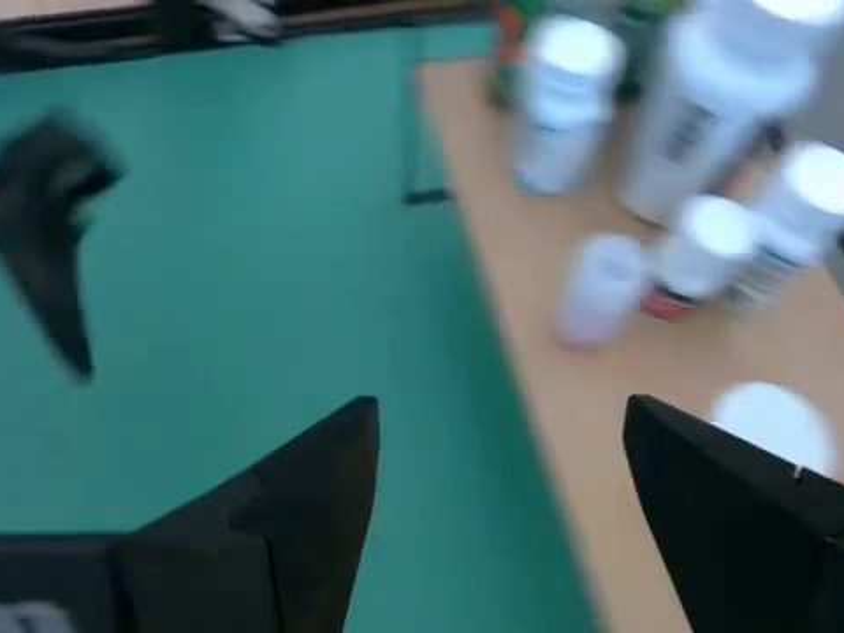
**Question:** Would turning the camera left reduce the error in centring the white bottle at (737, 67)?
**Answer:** No

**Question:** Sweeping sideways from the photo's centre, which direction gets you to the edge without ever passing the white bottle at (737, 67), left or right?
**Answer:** Left

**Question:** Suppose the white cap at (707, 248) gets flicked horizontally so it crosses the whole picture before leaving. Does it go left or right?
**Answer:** Left

